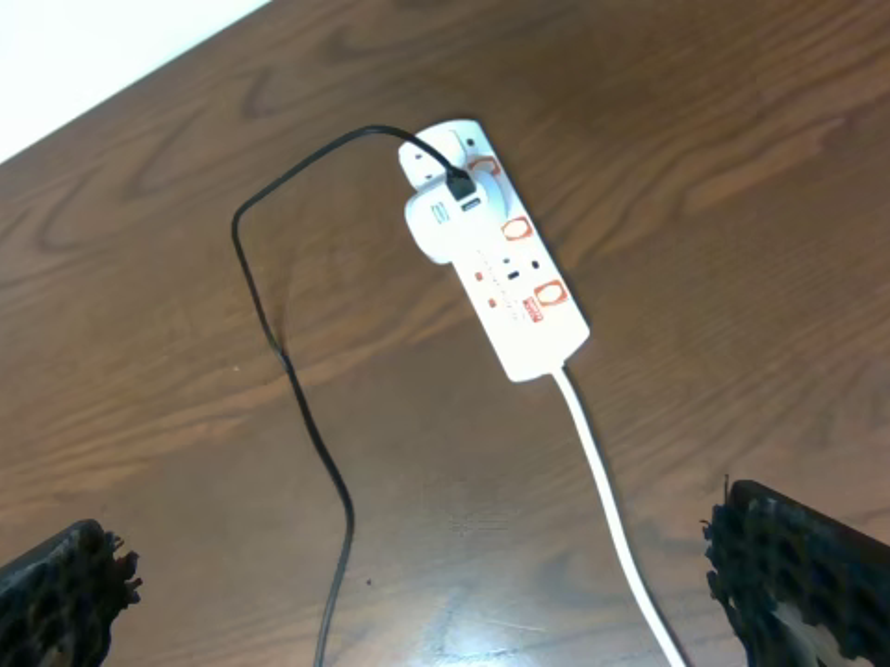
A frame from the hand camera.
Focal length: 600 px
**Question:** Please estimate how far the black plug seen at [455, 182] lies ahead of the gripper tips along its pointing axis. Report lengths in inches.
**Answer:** 13.7 in

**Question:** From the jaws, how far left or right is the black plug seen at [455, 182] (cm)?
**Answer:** Right 3.9 cm

